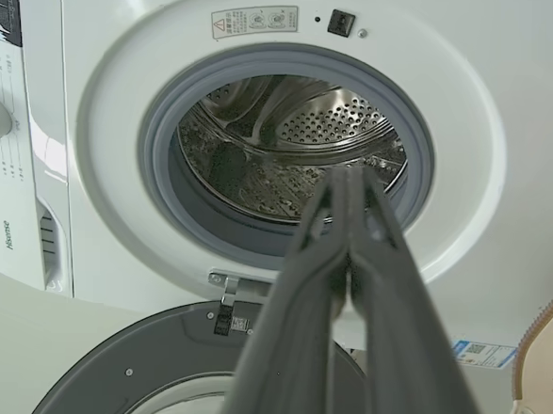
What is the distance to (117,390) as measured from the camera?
61.0 centimetres

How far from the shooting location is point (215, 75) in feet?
1.547

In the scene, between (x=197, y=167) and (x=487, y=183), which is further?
(x=197, y=167)

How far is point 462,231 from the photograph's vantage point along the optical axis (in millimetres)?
588

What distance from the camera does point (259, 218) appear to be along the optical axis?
71.6cm

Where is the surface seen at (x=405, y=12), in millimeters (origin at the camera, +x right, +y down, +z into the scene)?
(113, -173, 387)

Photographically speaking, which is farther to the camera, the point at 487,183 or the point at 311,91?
the point at 311,91

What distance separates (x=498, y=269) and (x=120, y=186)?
502 millimetres

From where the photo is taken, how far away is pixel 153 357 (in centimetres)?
62.8

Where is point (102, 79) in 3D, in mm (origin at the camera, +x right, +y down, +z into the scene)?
(-175, -130, 484)

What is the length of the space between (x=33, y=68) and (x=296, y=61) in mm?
259

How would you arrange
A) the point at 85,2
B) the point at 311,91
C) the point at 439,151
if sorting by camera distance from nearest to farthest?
1. the point at 85,2
2. the point at 439,151
3. the point at 311,91

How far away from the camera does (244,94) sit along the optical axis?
0.901 m

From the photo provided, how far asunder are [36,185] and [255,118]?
0.454 meters

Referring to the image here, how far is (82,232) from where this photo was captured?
2.083ft

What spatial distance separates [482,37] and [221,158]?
0.575 m

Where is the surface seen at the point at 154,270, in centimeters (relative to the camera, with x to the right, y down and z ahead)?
(-16.5, 8.4, 67.5)

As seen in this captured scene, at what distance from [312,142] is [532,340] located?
0.547m

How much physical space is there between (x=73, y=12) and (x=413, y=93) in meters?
0.332

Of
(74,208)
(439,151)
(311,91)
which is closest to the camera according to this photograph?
(439,151)

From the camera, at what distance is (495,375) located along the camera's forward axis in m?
0.849

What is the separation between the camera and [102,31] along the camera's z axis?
0.438 meters
